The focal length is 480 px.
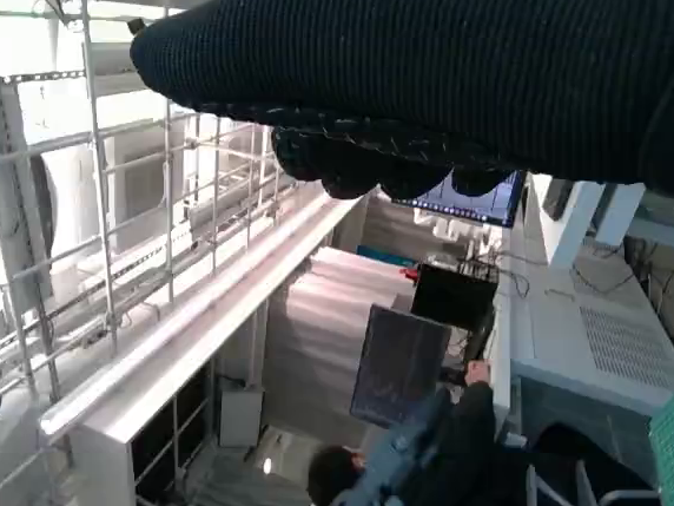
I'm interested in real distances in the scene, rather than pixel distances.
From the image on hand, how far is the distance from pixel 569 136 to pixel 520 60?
1.0 centimetres

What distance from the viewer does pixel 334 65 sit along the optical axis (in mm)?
62

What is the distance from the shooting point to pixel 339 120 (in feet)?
0.219

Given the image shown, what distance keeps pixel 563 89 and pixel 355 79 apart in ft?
0.083

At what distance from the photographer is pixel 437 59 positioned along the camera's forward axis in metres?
0.057

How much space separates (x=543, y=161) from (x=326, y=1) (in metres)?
0.034

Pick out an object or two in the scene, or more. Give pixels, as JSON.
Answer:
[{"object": "seated person", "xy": [423, 464]}]

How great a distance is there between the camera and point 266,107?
2.77 inches

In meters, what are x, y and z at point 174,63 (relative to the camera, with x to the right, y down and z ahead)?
(-0.025, -0.029, 0.072)

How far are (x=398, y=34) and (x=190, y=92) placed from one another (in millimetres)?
35

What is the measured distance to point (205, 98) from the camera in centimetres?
7.3

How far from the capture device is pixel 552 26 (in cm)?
5.2

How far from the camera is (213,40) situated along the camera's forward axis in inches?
2.70

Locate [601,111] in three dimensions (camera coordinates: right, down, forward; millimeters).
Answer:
(30, -16, 52)

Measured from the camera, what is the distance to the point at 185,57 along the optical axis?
2.79 inches
